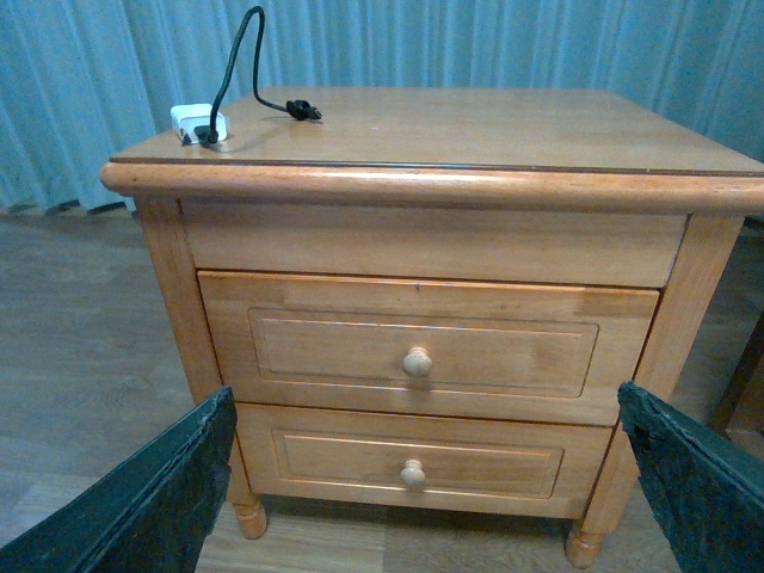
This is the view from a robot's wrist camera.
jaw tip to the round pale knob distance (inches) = 12
